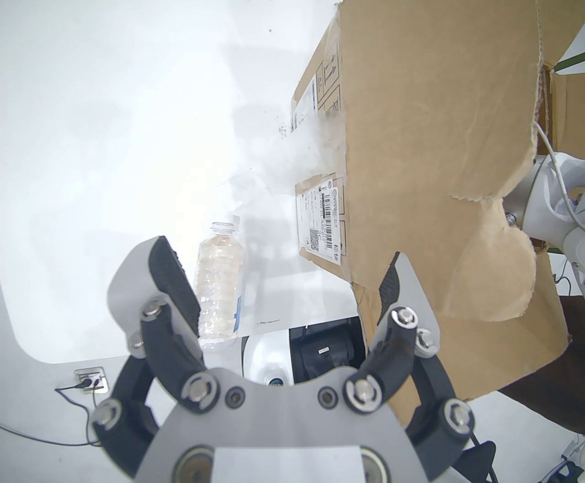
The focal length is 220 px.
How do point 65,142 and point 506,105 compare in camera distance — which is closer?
point 506,105

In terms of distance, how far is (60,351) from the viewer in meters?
0.28

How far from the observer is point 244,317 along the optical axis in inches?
13.63

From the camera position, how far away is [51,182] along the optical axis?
0.843 feet

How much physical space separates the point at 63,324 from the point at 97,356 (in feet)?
0.21

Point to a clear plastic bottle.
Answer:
(218, 283)

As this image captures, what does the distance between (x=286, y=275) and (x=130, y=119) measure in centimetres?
30.4

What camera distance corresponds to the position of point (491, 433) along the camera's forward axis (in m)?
1.40

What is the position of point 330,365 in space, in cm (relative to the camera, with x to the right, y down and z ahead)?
(16.7, 43.9, 77.6)

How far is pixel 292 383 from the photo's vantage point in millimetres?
654

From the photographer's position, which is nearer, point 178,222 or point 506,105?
point 506,105

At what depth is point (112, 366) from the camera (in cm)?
88.7

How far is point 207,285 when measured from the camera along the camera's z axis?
0.29 m

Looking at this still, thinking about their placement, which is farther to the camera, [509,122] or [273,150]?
[273,150]

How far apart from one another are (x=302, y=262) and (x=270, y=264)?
5.3 cm

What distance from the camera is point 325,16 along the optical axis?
30.8 cm

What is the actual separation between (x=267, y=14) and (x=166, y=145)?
236mm

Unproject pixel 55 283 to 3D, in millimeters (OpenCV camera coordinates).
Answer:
(-307, 54, 272)
